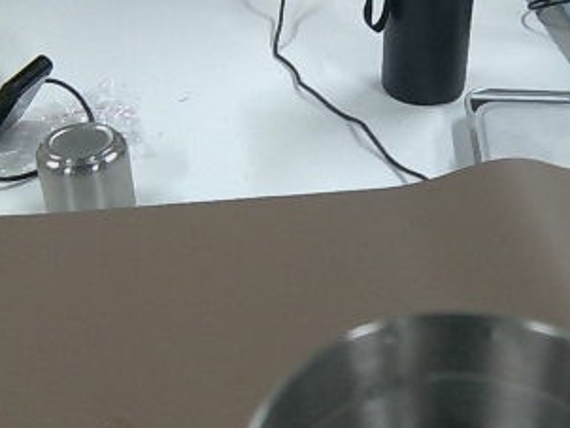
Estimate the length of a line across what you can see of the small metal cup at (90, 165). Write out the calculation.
True size: about 5.4 cm
Endpoints: (39, 172), (129, 161)
Size in the image = sqrt((129 - 39)^2 + (172 - 161)^2) = 91 px
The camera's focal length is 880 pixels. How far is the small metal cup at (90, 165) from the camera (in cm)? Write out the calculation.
Depth = focal length * true size / size in the image = 880 * 5.4 / 91 = 52.2 cm
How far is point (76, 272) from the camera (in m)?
0.376
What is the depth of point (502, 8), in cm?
89.1
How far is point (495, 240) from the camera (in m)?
0.396
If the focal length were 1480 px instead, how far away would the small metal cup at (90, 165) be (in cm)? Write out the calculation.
Depth = focal length * true size / size in the image = 1480 * 5.4 / 91 = 87.8 cm
